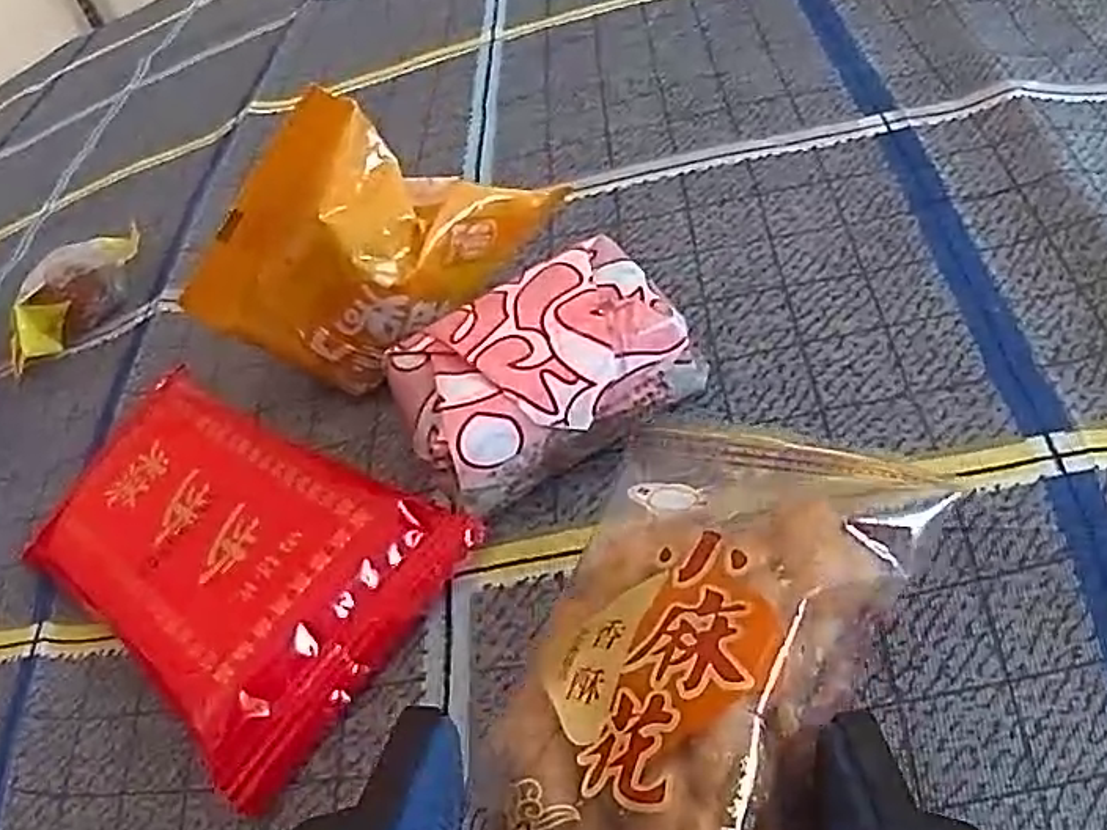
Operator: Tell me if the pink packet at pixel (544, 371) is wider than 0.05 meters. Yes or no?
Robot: no
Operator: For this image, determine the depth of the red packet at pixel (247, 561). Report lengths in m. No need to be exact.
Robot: ~0.16 meters
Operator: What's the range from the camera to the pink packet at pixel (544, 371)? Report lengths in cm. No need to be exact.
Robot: ~16 centimeters
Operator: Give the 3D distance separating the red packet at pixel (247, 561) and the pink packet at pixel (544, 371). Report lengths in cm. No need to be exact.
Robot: ~6 centimeters
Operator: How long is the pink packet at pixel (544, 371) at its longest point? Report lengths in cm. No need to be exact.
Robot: ~5 centimeters
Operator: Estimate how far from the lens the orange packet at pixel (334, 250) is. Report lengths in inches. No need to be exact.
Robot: ~7 inches
